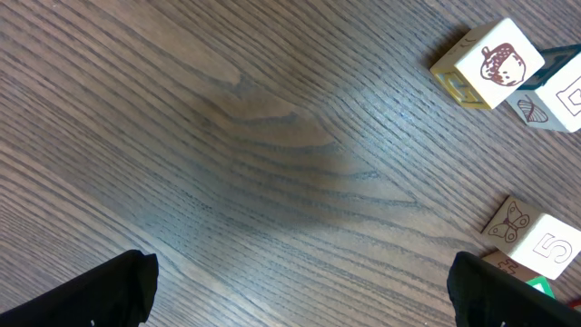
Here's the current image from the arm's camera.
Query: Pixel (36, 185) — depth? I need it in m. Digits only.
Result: 0.190
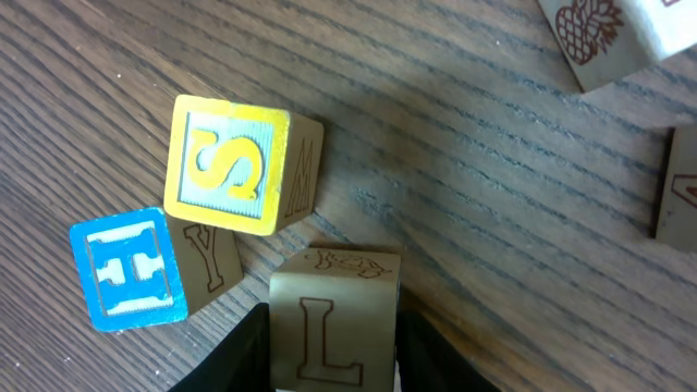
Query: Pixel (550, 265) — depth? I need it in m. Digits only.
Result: 0.101
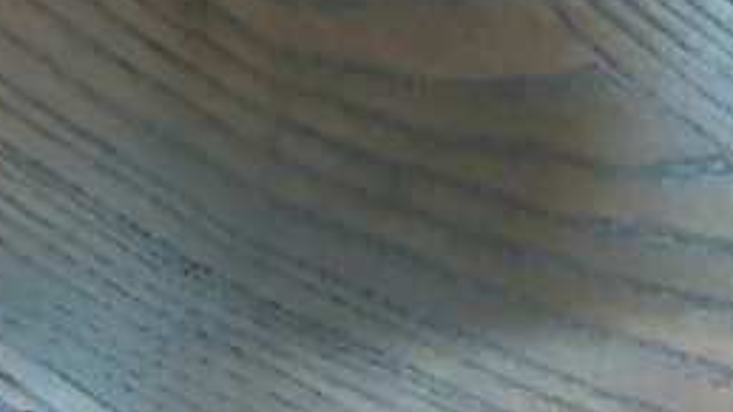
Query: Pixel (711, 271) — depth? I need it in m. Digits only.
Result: 0.184
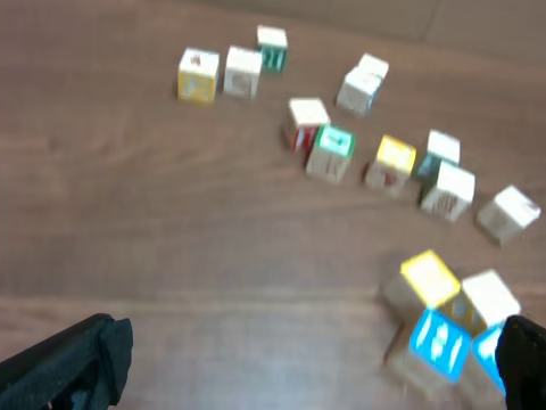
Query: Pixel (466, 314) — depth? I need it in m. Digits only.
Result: 0.223
